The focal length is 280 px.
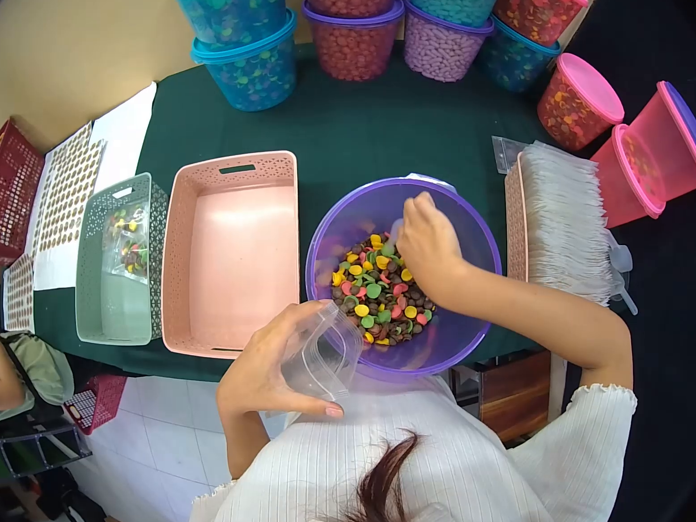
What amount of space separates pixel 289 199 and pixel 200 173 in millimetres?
175

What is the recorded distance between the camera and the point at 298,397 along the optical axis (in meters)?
0.206

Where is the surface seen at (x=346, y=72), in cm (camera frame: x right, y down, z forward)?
(0.1, -41.3, 50.2)

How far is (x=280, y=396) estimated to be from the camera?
0.676 ft

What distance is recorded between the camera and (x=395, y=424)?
0.224 m

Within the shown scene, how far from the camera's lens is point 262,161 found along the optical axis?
16.79 inches

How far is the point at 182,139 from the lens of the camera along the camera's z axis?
50.0 centimetres

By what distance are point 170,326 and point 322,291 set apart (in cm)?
25.6

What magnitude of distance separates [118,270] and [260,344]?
45.6cm

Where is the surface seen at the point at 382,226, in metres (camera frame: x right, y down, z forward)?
(0.056, -0.055, 0.441)

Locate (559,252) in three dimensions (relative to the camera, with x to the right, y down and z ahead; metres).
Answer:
(0.348, -0.012, 0.351)

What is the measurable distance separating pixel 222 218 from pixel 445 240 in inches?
15.58

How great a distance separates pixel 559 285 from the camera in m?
0.343

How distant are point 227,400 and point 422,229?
245 mm

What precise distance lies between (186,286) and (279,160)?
276 mm

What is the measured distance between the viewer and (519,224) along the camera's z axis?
0.414 m

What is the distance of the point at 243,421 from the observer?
222 mm

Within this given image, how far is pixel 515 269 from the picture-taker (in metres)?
0.418
